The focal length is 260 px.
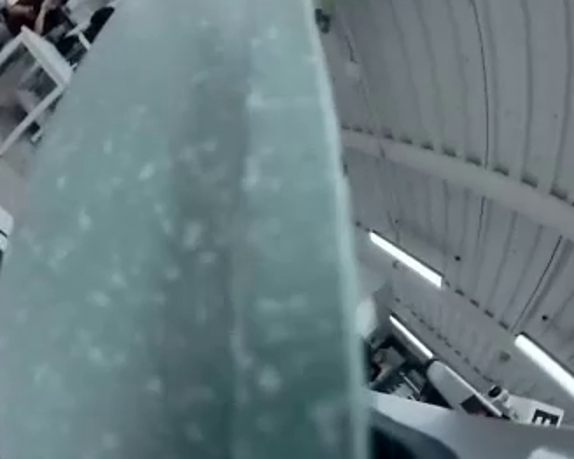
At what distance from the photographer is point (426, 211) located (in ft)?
9.457

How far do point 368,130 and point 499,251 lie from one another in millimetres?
1848

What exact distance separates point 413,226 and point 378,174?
829mm

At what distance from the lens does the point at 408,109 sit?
2.169 m

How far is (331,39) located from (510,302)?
3.254 meters

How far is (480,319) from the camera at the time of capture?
2.894 m

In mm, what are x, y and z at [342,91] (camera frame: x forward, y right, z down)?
(2779, 613, -1532)

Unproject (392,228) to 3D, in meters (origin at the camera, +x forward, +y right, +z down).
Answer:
(3.833, 1.587, -0.031)

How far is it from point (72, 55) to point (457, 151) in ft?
11.522

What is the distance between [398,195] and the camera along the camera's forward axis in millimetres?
3184

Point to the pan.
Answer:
(175, 286)

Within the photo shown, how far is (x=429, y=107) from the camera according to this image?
1.960 m

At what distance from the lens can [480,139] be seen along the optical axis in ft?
5.631

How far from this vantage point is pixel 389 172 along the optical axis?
3.037m

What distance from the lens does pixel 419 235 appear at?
3303 millimetres
